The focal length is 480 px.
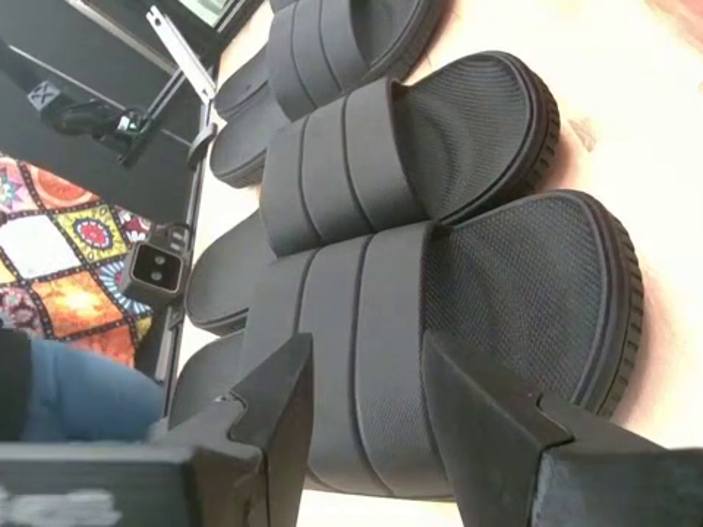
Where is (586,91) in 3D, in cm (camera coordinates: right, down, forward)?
(9.8, -7.2, 20.3)

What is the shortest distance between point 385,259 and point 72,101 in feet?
2.563

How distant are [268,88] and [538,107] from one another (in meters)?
0.275

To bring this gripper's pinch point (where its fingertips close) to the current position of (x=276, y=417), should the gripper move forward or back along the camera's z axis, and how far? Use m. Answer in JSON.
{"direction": "back", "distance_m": 0.045}

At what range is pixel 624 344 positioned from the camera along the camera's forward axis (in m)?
0.130

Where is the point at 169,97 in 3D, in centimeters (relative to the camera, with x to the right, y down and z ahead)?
(-29.6, -26.9, 75.3)

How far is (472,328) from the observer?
15.8 cm

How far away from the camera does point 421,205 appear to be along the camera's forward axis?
0.657ft

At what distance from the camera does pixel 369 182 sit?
20.8 cm

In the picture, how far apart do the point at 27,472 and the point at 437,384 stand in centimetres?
7.5

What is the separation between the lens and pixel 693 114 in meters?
0.167

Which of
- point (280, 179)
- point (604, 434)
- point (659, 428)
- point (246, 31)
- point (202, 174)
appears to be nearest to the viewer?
point (604, 434)

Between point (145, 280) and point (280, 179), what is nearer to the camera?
point (280, 179)

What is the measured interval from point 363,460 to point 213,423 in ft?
0.328

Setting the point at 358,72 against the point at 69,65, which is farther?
the point at 69,65

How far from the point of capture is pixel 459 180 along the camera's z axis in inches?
7.87

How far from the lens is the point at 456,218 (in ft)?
0.635

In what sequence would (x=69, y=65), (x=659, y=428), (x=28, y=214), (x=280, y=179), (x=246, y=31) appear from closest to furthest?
(x=659, y=428) → (x=280, y=179) → (x=246, y=31) → (x=28, y=214) → (x=69, y=65)

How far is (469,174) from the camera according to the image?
0.648 ft

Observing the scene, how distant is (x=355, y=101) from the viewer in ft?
0.772

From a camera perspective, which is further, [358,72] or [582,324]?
[358,72]

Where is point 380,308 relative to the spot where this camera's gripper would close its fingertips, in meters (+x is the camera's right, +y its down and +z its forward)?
(0.005, -0.004, 0.053)

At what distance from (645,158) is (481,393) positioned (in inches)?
5.47

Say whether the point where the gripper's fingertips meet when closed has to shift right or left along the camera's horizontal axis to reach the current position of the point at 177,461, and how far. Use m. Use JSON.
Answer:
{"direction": "left", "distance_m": 0.017}

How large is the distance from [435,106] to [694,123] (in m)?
0.105

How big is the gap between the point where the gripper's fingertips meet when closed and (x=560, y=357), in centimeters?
6.1

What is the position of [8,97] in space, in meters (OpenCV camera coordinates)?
(-1.768, -0.855, 2.329)
